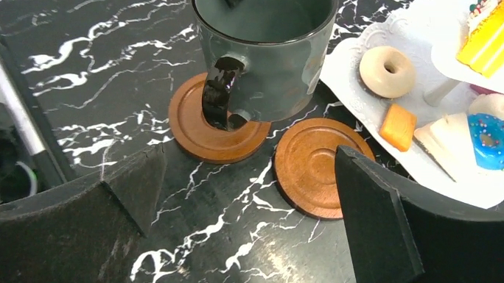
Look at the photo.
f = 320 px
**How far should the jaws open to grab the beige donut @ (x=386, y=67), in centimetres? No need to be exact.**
7

